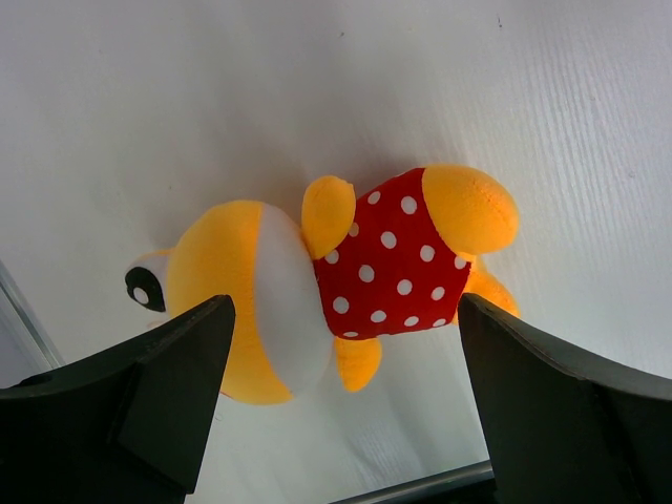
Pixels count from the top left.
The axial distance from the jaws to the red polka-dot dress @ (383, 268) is 3.8 centimeters.
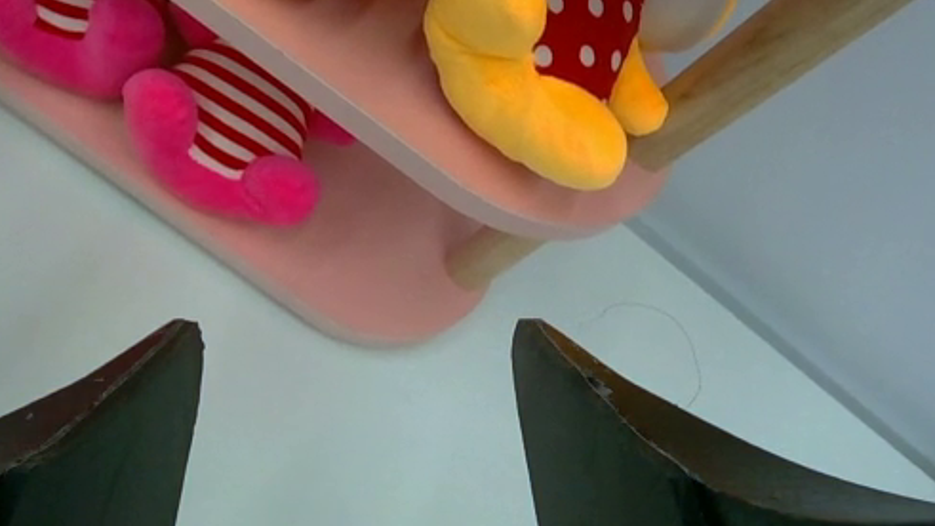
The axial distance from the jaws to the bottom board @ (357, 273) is 18.9 centimeters.
